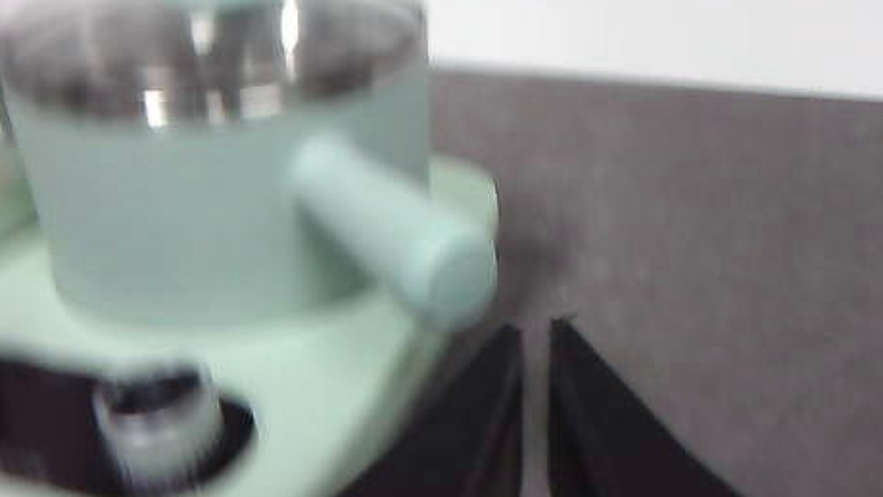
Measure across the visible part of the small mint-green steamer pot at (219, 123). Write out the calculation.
Real span: about 14.6 cm
Opposite edges: (34, 200), (426, 90)
Apparent span = sqrt((426 - 34)^2 + (200 - 90)^2) = 407 px
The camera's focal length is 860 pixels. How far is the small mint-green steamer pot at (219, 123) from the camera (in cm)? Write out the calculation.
Depth = focal length * real span / apparent span = 860 * 14.6 / 407 = 30.9 cm
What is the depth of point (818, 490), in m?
0.319
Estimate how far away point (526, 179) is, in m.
0.572
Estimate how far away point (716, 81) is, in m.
0.734
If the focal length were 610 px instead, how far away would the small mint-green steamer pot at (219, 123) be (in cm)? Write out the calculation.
Depth = focal length * real span / apparent span = 610 * 14.6 / 407 = 21.9 cm
